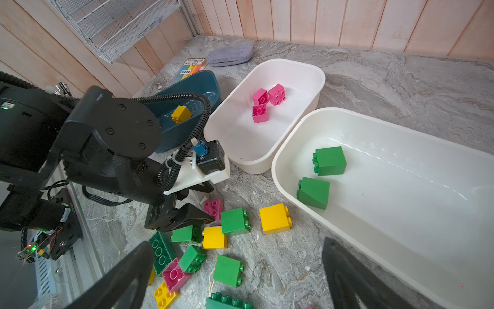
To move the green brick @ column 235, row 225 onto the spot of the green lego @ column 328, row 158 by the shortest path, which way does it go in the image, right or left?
Right
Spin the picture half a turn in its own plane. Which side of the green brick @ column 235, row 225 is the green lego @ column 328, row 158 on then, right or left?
Left
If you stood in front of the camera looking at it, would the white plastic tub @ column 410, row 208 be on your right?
No
